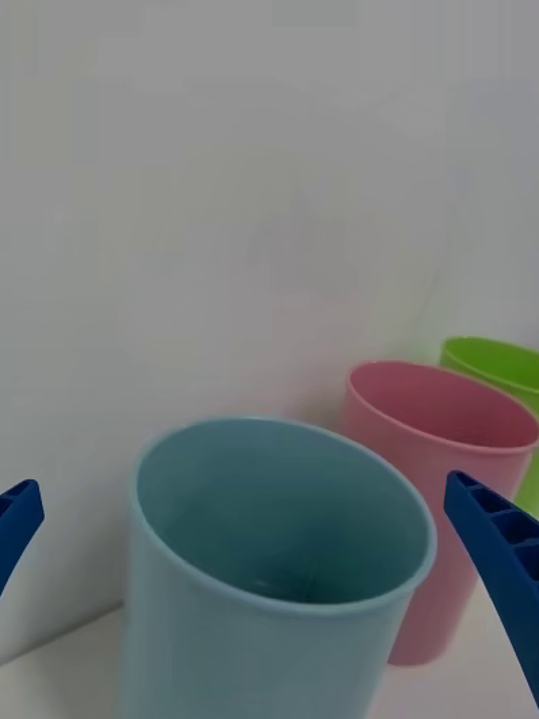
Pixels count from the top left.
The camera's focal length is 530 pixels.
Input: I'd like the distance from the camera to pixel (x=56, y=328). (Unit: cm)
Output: 33.5 centimeters.
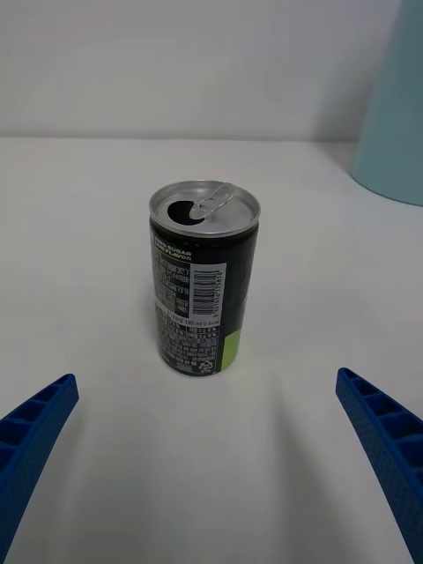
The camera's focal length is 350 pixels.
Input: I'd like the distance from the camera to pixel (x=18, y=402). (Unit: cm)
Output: 19.1 centimeters.
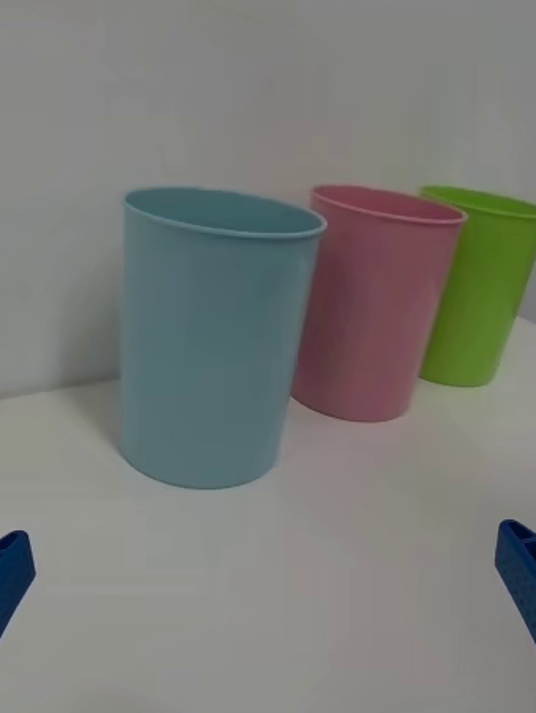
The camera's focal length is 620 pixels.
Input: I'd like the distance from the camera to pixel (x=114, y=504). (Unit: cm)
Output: 49.2 centimeters.
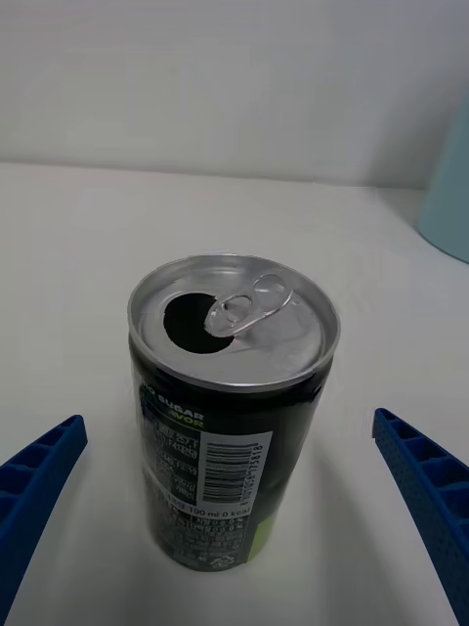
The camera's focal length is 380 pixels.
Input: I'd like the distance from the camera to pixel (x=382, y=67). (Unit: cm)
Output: 42.5 centimeters.
